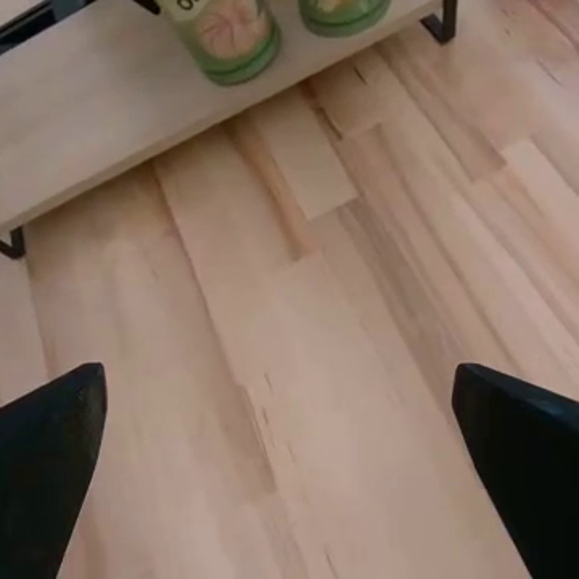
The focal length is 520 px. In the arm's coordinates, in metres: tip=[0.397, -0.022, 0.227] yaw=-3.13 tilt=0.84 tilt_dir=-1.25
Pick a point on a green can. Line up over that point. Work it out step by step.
Green can: at (227, 29)
Spot straight below the gripper: (381, 480)
Offset right in the picture ≈ -0.067 m
Offset up in the picture ≈ 0.296 m
Picture right, in the arm's axes = (cos(yaw), sin(yaw)) = (cos(-3.13), sin(-3.13)) = (-1.000, -0.012)
Picture up, in the arm's axes = (-sin(yaw), cos(yaw)) = (0.012, -1.000)
Move = offset right · picture right + offset up · picture up = -0.067 · (-1.000, -0.012) + 0.296 · (0.012, -1.000) = (0.071, -0.295) m
New position = tip + move = (0.397, -0.022) + (0.071, -0.295) = (0.468, -0.317) m
Distance to move = √(0.071² + (-0.295)²) = 0.303 m
Lined up already (within 0.02 m)? 0.303 ≥ 0.02, so no
